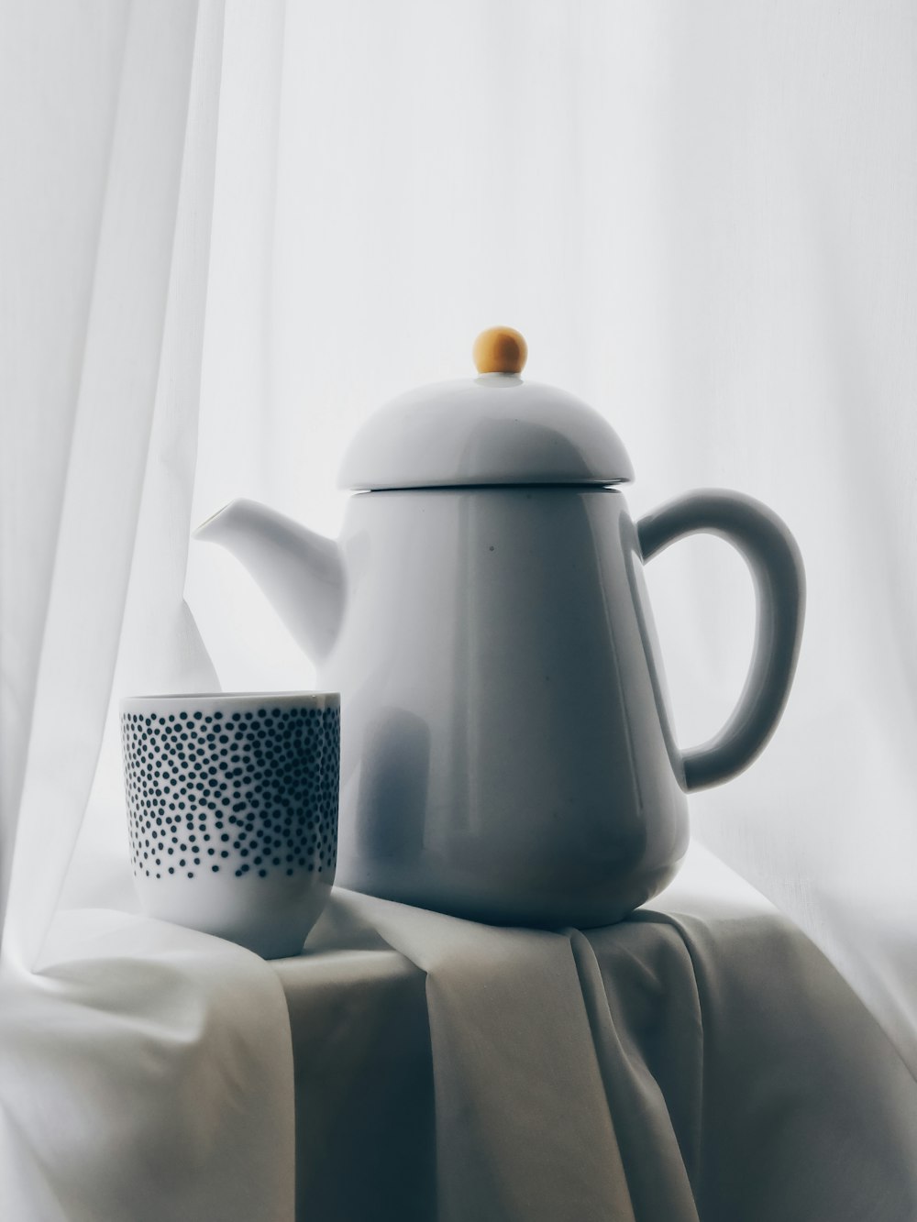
Operator: Less than 1300 mm from the camera: is that where the teapot lid is? True or false?
Robot: true
Operator: Can you estimate how far the teapot lid @ x=484, y=433 is from the cup rim @ x=231, y=699 in millimeters? Number only.
Robot: 140
Operator: Work out how far the white teapot @ x=509, y=652 is from the teapot spout @ x=285, y=568. In millimeters, please. Number only.
Robot: 98
Operator: Camera-to-cup rim range in millimeters? Number only.
Robot: 578
Operator: which is deeper the ceramic cup @ x=234, y=811 or the teapot handle
Robot: teapot handle
Operator: Estimate the camera's range to pixel x=502, y=373. In millimeters, please. Number only.
Robot: 685
